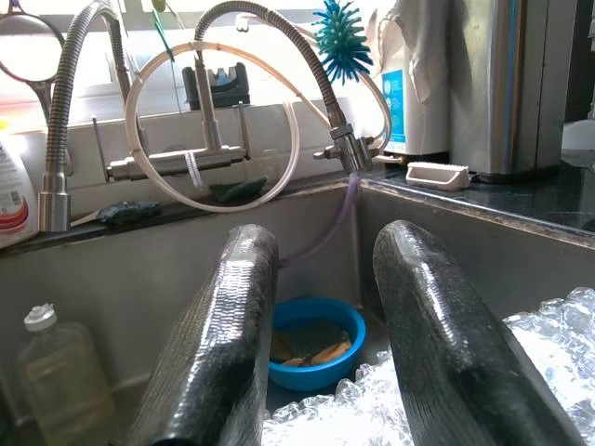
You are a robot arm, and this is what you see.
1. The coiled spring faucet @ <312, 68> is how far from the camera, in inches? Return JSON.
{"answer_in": 15}
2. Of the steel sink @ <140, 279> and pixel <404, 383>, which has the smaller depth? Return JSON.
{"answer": "pixel <404, 383>"}
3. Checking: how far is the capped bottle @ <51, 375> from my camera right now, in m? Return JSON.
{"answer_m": 0.40}
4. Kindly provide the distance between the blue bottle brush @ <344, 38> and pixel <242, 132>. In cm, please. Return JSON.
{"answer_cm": 20}
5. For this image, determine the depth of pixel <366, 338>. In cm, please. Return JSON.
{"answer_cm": 53}
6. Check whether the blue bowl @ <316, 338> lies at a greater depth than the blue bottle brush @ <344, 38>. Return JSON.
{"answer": true}
